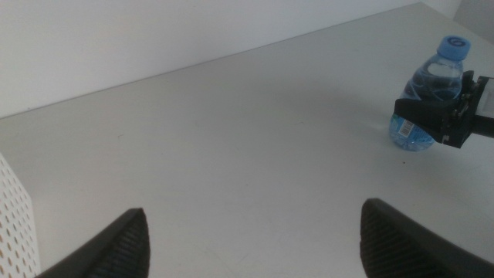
> I need the approach-axis distance from the fingertips to the bottle. Tell me briefly.
Roughly 324 mm.
> Please say distance from gripper finger tip until the blue cap. Tell me briefly.
My estimate: 391 mm.
> In this picture, the bottle is left of the gripper or right? Tell me briefly.
Right.
